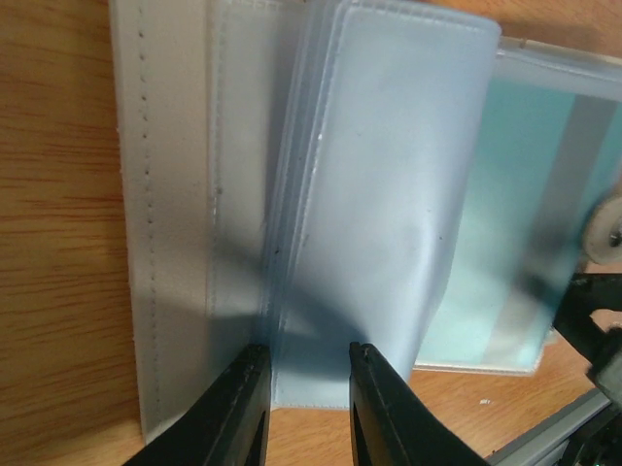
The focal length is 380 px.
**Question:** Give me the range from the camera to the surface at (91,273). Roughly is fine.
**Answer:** Its depth is about 7 cm.

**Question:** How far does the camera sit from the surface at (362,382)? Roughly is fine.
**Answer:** Roughly 8 cm.

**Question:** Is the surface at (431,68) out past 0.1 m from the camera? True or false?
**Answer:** False

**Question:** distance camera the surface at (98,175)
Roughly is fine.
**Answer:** The camera is 7 cm from the surface at (98,175).

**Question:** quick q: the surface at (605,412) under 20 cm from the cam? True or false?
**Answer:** False

